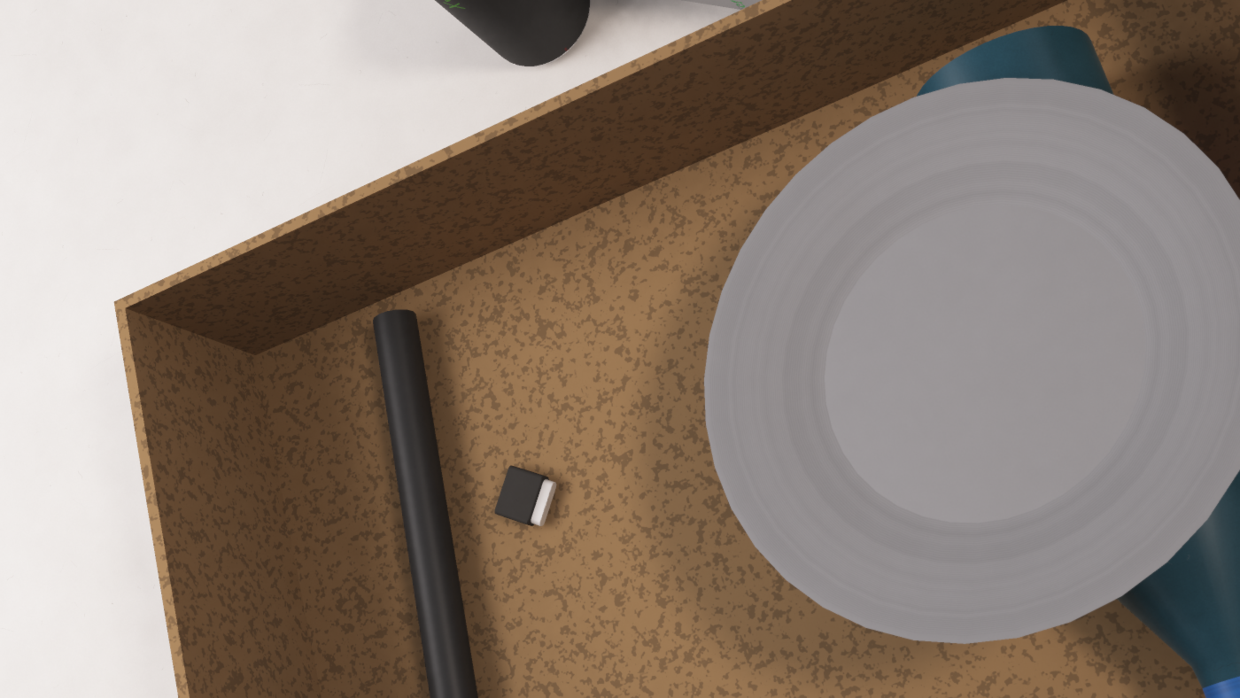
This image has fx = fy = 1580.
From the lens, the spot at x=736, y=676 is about 79.2 cm away.
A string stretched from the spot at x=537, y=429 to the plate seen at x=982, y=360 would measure 27.6 cm.
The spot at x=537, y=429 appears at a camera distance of 86.7 cm.
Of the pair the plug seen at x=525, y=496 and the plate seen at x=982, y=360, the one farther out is the plug.
